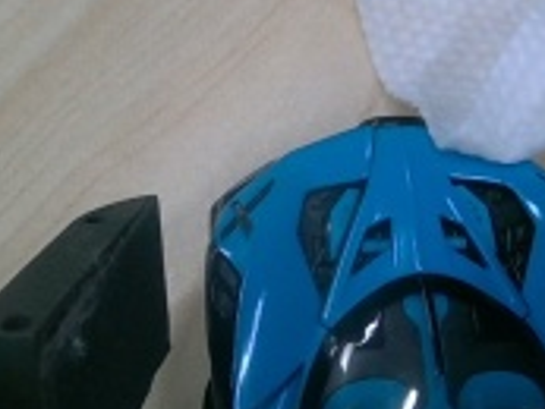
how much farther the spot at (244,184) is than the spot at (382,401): 2.1 cm
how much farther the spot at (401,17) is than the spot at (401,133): 2.6 cm
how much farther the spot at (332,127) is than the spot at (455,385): 4.0 cm
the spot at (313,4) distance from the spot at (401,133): 4.3 cm
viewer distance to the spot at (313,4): 14.3 cm
